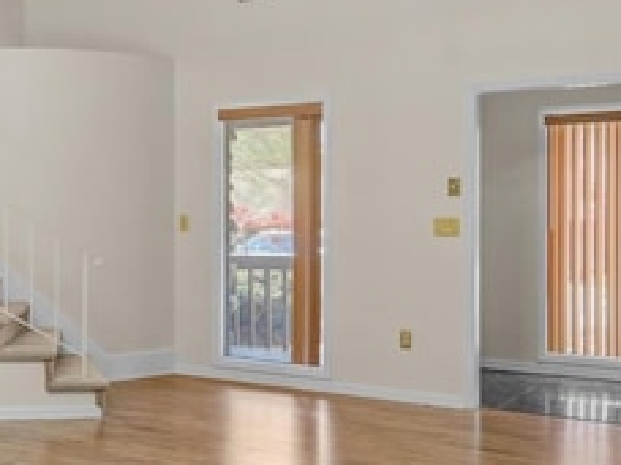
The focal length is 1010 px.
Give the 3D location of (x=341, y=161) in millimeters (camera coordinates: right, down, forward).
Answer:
(188, -488, 7106)

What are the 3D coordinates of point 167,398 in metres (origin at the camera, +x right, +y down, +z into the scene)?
(-0.96, 1.11, 6.70)

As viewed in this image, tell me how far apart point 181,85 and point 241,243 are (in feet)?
4.27

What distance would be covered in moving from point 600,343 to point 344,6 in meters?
3.38

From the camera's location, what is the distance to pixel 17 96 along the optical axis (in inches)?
276

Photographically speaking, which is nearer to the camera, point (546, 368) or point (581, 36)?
point (581, 36)

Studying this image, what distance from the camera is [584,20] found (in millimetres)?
6346

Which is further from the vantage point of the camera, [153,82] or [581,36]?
[153,82]

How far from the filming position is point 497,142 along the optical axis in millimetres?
8672

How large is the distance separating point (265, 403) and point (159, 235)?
170 centimetres

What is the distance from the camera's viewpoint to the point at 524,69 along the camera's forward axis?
6.52 metres

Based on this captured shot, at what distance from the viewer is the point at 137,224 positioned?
749 centimetres

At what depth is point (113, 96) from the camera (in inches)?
289

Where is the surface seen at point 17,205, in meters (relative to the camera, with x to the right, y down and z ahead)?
(-2.10, -0.20, 7.03)

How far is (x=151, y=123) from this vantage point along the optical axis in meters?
7.59

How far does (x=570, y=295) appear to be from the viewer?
28.0 feet

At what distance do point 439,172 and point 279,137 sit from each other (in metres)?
1.27

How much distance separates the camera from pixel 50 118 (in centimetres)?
708

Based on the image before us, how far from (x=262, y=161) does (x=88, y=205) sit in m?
1.32

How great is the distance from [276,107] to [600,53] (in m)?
2.18
